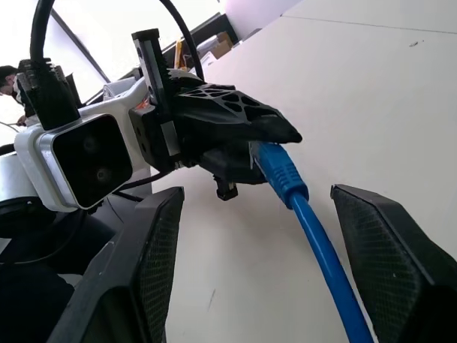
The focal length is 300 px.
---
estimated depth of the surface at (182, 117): 159 mm
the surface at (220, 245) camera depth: 261 mm
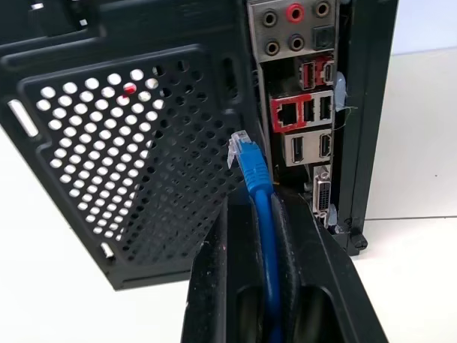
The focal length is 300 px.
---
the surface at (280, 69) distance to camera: 147 mm
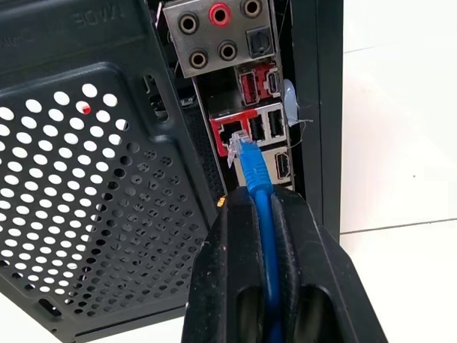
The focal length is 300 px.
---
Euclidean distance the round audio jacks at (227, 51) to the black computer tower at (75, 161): 76 mm
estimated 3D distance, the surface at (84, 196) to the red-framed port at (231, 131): 72 mm
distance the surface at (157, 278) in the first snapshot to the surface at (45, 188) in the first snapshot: 116 mm
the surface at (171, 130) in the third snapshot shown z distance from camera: 123 mm
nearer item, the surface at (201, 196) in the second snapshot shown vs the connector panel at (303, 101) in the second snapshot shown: the connector panel at (303, 101) in the second snapshot shown
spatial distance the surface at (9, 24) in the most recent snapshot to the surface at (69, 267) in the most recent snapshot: 117 mm
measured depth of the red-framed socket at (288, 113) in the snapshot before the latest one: 155 mm
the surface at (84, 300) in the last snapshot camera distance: 172 mm
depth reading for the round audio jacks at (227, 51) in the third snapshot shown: 111 mm
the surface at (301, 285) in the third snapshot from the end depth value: 198 mm
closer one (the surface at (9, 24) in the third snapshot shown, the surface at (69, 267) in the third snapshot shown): the surface at (9, 24) in the third snapshot shown
